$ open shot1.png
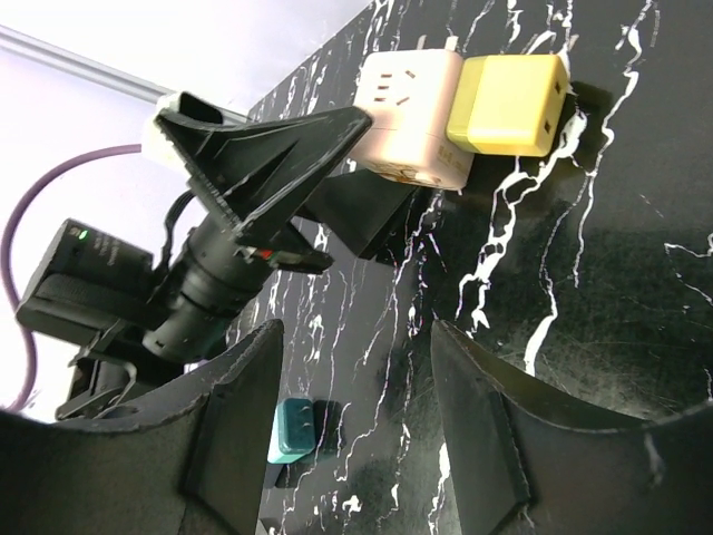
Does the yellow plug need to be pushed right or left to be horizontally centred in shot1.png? left
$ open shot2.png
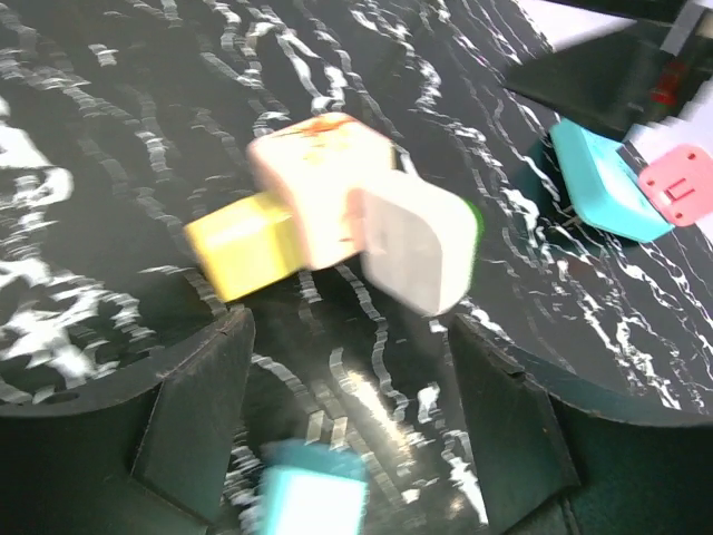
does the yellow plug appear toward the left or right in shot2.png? left
